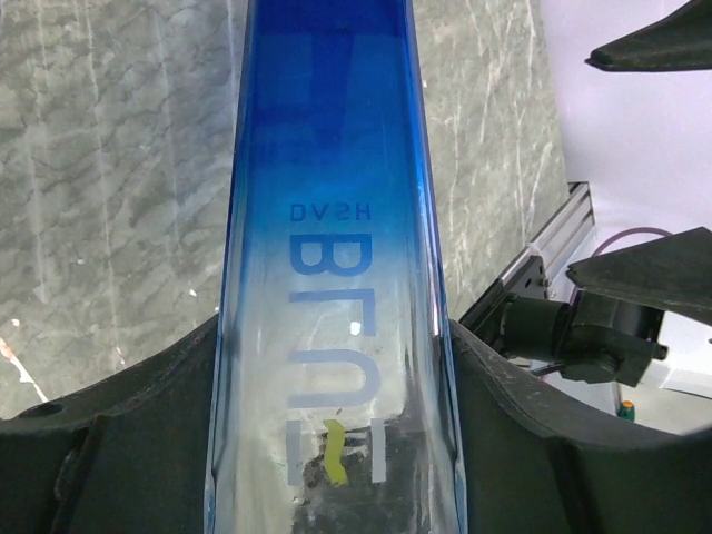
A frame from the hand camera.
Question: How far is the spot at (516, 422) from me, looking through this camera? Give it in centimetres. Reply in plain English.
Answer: In this image, the depth of the spot at (516, 422) is roughly 7.8 cm.

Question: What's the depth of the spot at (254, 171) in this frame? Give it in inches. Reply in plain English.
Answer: The distance from the camera to the spot at (254, 171) is 5.4 in.

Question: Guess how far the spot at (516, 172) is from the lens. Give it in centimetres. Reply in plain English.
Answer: Measured from the camera, the spot at (516, 172) is 52.5 cm away.

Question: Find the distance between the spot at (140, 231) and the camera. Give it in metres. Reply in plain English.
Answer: Relative to the camera, the spot at (140, 231) sits at a depth of 0.244 m.

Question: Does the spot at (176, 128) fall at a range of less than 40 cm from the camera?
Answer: yes

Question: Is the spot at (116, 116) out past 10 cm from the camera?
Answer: yes

